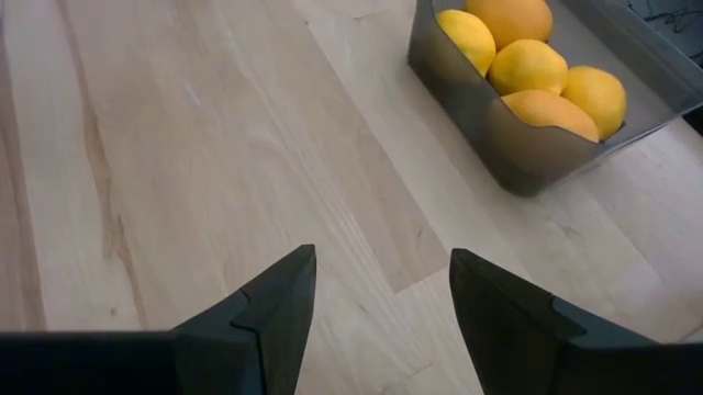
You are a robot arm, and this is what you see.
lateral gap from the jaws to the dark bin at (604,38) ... Right by 25.6 cm.
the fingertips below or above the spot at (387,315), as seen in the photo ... Above.
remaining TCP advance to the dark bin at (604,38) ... 31.7 cm.
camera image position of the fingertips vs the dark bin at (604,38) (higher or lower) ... Lower.
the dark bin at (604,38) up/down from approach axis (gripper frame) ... Up by 8.5 cm.
